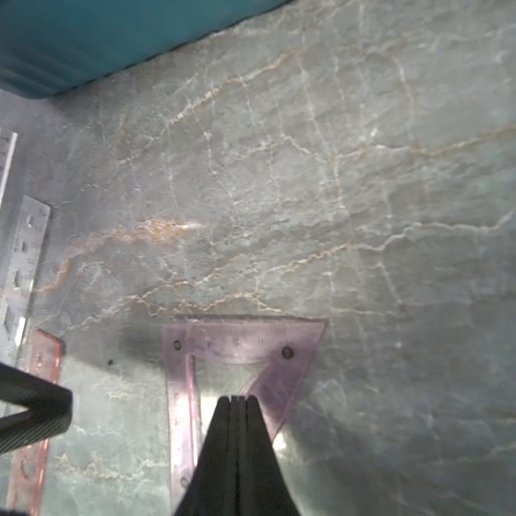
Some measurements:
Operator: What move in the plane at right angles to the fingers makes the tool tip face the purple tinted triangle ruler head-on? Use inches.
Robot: right 0.7 in; up 0.5 in
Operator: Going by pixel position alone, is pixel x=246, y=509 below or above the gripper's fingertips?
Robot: below
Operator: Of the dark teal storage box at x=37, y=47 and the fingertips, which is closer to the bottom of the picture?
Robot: the fingertips
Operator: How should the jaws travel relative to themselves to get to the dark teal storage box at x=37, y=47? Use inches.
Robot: left 3.5 in; up 4.2 in; forward 3.6 in
